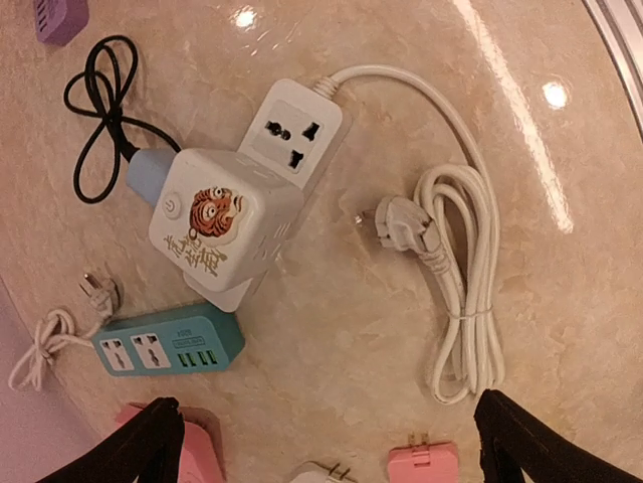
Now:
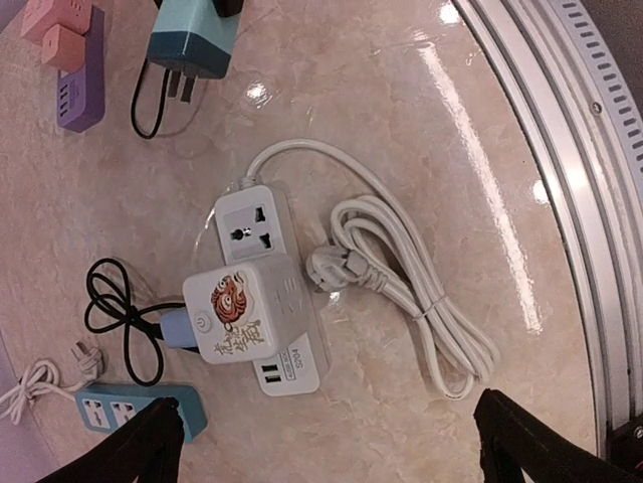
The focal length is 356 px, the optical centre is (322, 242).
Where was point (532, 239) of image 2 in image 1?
[594, 87]
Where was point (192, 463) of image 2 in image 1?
[231, 394]
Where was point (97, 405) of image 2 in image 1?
[117, 344]
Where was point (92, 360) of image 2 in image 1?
[105, 292]
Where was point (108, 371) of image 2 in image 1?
[124, 304]
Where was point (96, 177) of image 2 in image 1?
hidden
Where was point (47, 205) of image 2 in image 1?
[37, 135]
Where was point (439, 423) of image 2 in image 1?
[515, 305]
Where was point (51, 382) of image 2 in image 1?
[67, 333]
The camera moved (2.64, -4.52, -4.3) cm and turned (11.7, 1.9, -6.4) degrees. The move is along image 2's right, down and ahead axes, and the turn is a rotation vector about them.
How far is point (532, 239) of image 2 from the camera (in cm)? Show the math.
In image 1: (594, 87)
Lens distortion: too large to triangulate
Estimated depth ≈ 24.5 cm
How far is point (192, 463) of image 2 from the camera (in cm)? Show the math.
In image 1: (231, 394)
Lens distortion: too large to triangulate
Estimated depth ≈ 31.3 cm
